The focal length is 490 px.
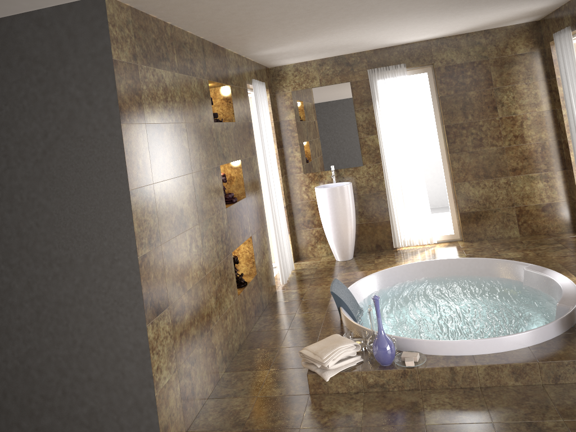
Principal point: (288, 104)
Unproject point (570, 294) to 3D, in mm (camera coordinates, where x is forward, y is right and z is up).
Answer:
(3389, 1967, -1327)

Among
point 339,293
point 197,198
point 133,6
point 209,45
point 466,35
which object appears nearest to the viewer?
point 133,6

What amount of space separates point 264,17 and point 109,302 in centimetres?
217

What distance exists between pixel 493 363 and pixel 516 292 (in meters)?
1.29

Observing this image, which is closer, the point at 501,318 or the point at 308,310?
the point at 501,318

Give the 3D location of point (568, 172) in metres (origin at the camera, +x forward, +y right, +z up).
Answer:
(5.63, 3.25, -0.79)

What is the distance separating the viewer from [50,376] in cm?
265

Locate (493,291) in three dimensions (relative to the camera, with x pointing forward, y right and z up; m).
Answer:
(4.00, 1.69, -1.54)

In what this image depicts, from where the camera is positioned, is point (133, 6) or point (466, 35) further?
point (466, 35)

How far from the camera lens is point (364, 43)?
5584mm

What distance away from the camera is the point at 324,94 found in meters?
6.24

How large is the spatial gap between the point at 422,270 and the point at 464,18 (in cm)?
252

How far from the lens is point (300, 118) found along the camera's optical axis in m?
6.30

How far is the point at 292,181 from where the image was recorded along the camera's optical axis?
6.30 metres

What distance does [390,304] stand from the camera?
13.2ft

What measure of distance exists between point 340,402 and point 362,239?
3306 millimetres

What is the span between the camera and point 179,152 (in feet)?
10.7

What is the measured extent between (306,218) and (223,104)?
2.34 m

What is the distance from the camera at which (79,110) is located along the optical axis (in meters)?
2.67

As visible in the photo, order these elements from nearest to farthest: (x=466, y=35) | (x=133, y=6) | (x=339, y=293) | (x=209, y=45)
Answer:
(x=133, y=6) < (x=339, y=293) < (x=209, y=45) < (x=466, y=35)

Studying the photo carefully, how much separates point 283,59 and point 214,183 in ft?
8.04

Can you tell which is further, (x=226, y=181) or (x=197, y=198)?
(x=226, y=181)

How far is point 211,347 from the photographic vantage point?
3.29 meters
